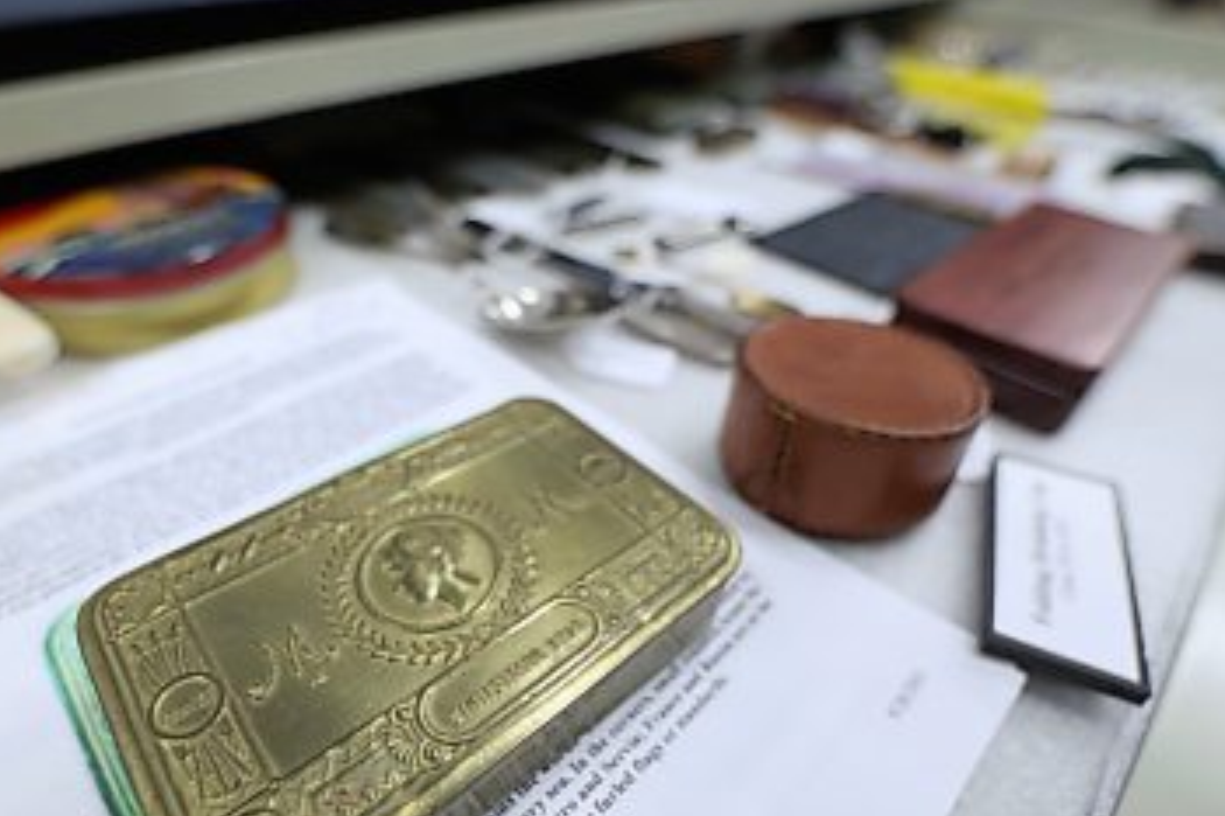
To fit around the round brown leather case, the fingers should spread 6 cm.
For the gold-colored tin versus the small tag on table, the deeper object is the small tag on table.
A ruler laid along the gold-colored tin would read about 12 cm.
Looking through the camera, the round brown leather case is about 21 cm away.
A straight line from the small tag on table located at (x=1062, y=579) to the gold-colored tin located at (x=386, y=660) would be 16 cm long.
